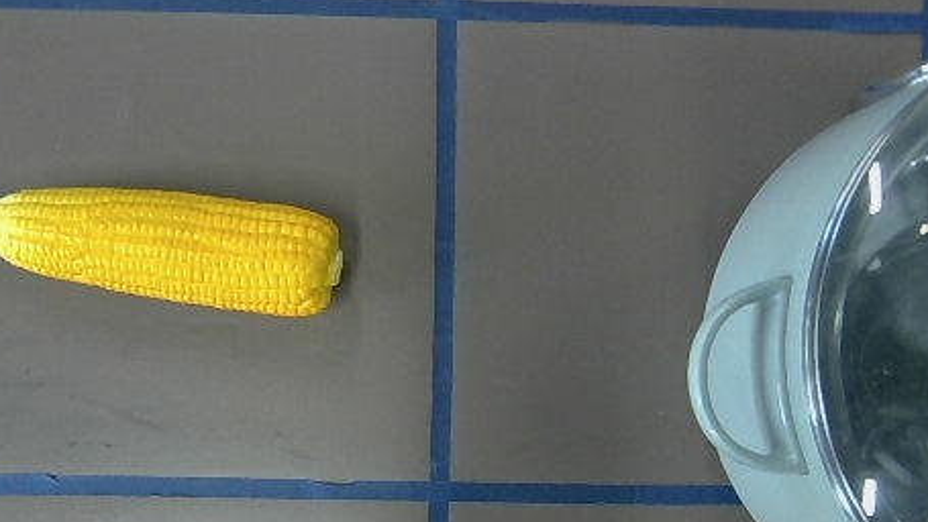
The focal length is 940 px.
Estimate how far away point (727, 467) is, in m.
0.43
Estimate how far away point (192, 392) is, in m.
0.46
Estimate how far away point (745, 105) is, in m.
0.47
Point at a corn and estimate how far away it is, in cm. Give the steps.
Pixel: (182, 247)
Opposite edges: (138, 294), (151, 191)
Size in the image = √((151 - 138)² + (294 - 191)²) = 104 px
Real size ≈ 4.7 cm
Distance = focal length × real size / size in the image = 940 × 4.7 / 104 = 42.5 cm
